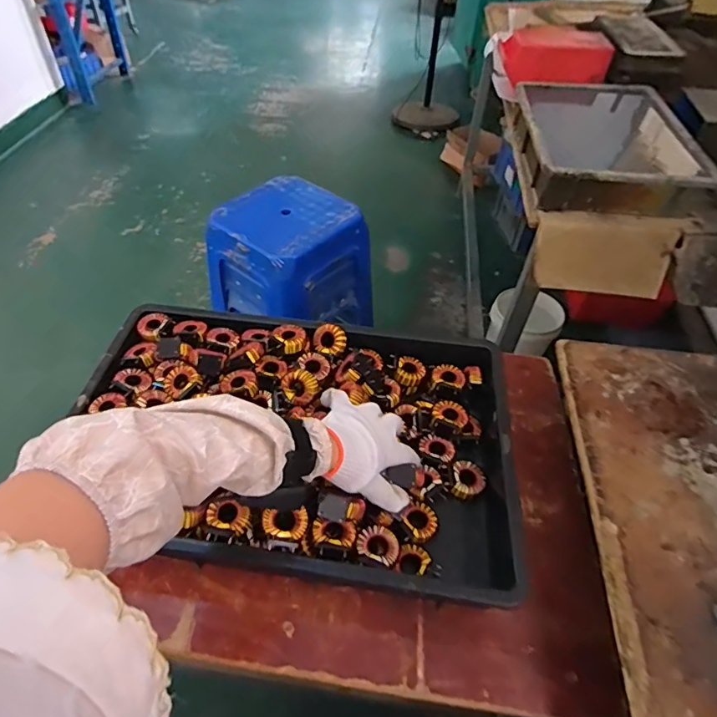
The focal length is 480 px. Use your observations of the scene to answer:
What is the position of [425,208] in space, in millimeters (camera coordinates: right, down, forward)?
(345, -790, 2628)

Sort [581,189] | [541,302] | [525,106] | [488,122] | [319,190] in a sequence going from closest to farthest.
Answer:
[581,189] < [525,106] < [319,190] < [541,302] < [488,122]

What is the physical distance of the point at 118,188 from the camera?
8.067 feet

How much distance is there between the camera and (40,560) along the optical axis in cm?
16.9

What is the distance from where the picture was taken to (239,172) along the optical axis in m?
2.670

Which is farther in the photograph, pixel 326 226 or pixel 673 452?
pixel 326 226

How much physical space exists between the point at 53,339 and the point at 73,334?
79 mm

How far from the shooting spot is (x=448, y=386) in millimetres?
698

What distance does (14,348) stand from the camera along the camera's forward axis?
1.861m

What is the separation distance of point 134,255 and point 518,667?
2.215 meters

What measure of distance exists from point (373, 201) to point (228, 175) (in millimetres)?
809

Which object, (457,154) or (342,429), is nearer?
(342,429)

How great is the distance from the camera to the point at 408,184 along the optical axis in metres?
2.787

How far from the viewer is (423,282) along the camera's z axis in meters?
2.063

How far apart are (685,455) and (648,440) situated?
0.128ft

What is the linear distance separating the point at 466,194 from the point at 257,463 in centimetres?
215.8

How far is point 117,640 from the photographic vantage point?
165 millimetres

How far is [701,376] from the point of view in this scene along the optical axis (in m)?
0.659

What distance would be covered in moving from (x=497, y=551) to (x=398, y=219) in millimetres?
2209

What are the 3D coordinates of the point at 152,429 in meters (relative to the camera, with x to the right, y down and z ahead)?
(-0.141, 0.048, 0.316)

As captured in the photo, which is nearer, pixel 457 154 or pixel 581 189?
pixel 581 189

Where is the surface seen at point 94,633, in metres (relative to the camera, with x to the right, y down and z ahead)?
(-0.094, 0.097, 0.160)

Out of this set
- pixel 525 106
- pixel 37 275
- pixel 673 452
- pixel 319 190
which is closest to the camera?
pixel 673 452
